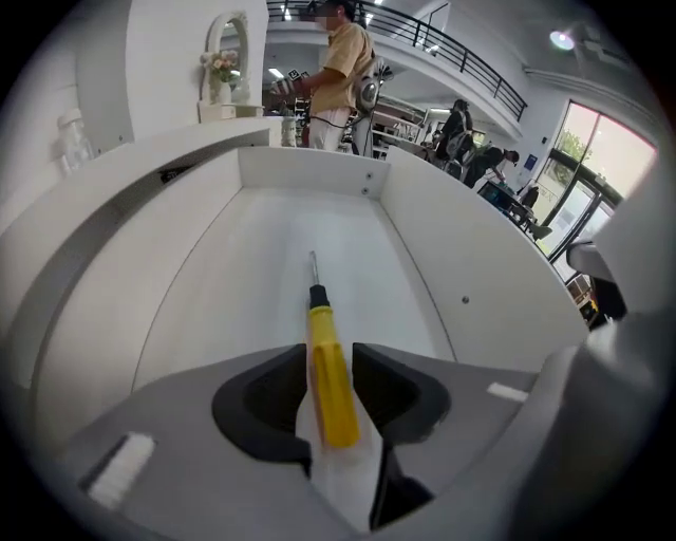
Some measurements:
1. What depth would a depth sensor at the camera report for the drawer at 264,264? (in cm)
16.3
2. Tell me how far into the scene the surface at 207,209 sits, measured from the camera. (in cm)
17.6
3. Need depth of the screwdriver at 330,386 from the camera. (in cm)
9.0
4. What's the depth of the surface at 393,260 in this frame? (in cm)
20.3
